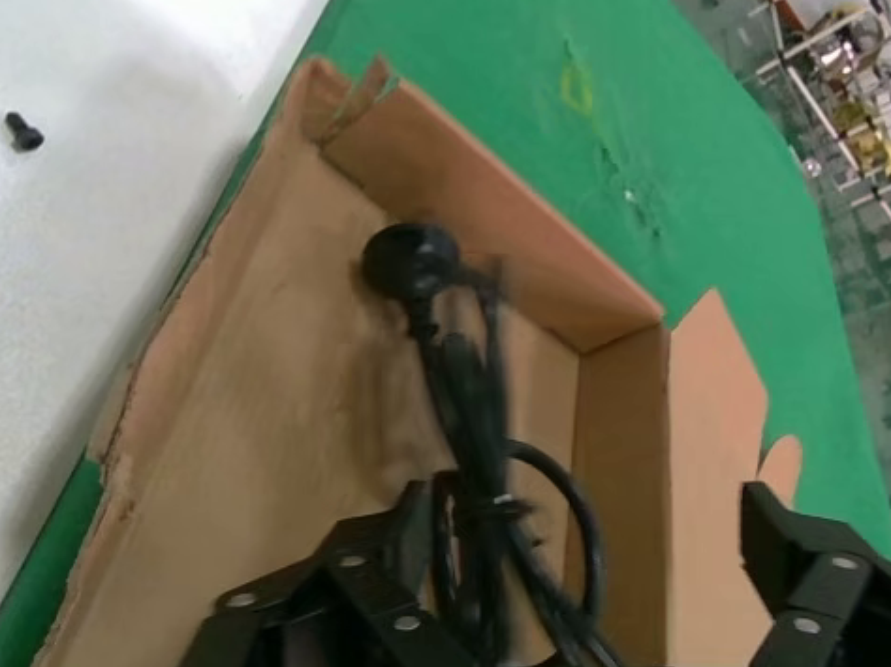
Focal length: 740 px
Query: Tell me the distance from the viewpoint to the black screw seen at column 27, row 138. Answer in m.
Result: 0.220m
